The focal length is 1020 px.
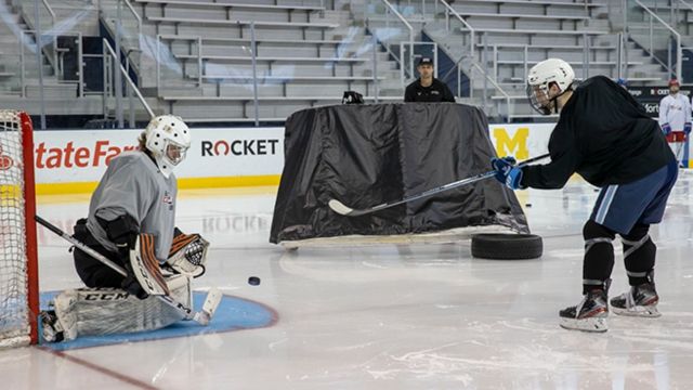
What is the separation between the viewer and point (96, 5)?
1170 centimetres

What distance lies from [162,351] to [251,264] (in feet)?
7.75

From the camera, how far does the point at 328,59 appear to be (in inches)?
564

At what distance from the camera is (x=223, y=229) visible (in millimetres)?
7945

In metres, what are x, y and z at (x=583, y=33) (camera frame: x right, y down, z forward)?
(3.87, -2.65, 16.72)

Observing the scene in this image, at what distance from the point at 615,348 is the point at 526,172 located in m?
0.84

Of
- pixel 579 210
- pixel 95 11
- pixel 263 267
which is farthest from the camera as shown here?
pixel 95 11

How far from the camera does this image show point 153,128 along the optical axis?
3.86 metres

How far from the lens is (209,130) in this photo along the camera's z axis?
483 inches

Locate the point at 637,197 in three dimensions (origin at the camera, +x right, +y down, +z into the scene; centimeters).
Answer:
(114, 1, 402)

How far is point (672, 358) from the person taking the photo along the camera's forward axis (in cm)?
353

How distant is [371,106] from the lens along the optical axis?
6.53 metres

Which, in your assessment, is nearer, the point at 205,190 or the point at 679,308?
the point at 679,308

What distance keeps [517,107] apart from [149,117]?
16.8 ft

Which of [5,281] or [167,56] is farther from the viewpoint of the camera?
[167,56]

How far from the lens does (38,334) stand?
3771 mm

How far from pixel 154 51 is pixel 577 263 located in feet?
24.6

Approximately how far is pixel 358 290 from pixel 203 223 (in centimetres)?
350

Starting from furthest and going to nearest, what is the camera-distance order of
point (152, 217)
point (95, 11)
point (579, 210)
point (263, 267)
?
point (95, 11) > point (579, 210) > point (263, 267) > point (152, 217)

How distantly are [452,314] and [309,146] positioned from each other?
2.40 meters

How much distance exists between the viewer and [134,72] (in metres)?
11.9

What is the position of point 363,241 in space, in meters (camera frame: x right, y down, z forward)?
(0.10, 0.28, 6.32)

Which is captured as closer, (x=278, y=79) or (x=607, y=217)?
(x=607, y=217)
